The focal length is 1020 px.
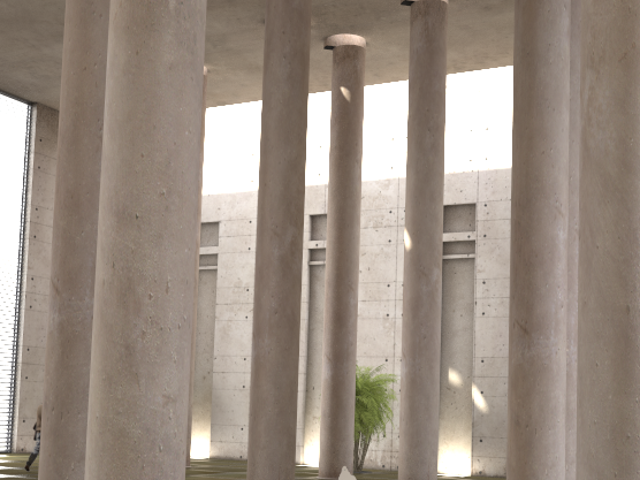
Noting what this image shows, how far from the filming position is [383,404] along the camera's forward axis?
93.2 ft

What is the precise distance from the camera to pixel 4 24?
970 inches

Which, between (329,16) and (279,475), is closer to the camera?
(279,475)

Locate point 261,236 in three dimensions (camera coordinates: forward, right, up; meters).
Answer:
(17.11, -0.98, 0.05)

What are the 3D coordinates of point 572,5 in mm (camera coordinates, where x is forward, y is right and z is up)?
(16821, 4011, 3719)

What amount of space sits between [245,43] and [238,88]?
11.7 ft

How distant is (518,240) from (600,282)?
5.94 metres

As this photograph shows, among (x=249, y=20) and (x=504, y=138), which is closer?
(x=249, y=20)

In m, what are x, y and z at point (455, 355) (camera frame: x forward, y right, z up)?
(27.89, 3.68, -3.15)

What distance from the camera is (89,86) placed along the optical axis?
38.1 ft

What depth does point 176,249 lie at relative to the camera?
802 centimetres

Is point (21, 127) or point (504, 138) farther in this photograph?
point (21, 127)

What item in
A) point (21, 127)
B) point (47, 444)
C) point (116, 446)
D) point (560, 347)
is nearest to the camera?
point (116, 446)

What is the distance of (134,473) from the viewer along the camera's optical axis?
7607mm

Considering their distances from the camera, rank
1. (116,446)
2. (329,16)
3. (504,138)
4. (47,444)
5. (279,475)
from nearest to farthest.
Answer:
1. (116,446)
2. (47,444)
3. (279,475)
4. (329,16)
5. (504,138)

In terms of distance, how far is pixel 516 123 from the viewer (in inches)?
593

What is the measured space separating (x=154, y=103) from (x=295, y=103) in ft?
30.9

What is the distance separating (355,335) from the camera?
23.9m

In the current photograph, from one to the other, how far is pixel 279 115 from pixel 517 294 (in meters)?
5.28

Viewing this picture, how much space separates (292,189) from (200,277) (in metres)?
15.5

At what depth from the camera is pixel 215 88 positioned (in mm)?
29026

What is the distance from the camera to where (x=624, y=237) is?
8721 millimetres

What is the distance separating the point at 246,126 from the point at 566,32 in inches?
705
